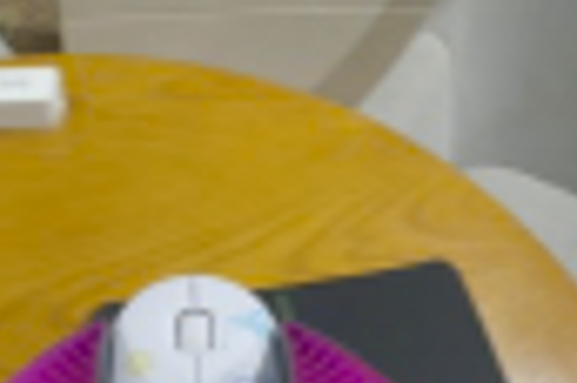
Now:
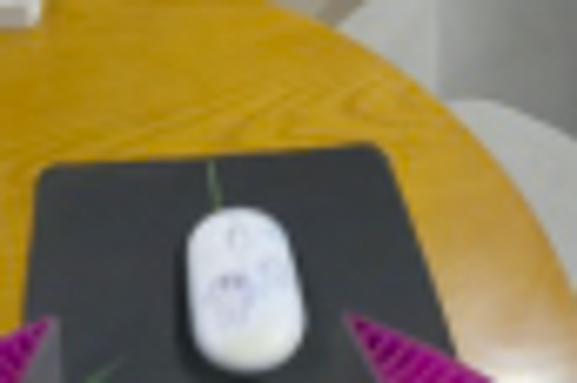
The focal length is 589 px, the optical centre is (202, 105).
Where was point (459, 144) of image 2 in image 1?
[524, 250]
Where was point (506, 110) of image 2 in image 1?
[519, 177]
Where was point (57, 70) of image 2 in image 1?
[88, 181]
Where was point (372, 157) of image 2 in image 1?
[446, 275]
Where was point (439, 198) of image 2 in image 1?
[513, 313]
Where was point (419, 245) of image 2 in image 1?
[500, 367]
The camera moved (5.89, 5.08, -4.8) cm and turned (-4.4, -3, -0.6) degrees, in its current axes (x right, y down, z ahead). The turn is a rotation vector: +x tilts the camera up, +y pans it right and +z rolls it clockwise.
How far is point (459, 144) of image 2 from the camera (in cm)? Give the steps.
Same point in image 1: (524, 250)
Lens distortion: too large to triangulate
Depth ≈ 41.9 cm
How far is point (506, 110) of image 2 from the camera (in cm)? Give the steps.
Same point in image 1: (519, 177)
Lens distortion: too large to triangulate
Depth ≈ 90.7 cm
